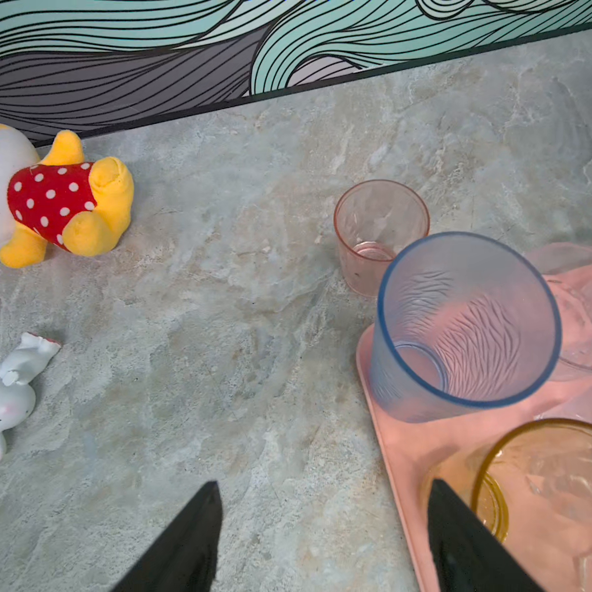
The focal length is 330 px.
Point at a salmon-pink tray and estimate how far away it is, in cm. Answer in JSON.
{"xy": [415, 445], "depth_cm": 26.3}
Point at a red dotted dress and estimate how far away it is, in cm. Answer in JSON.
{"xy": [50, 192], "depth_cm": 30.3}
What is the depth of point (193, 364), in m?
0.299
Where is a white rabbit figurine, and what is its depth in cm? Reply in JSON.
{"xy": [0, 403], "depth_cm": 26.0}
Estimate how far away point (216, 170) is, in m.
0.390
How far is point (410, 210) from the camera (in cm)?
27.5
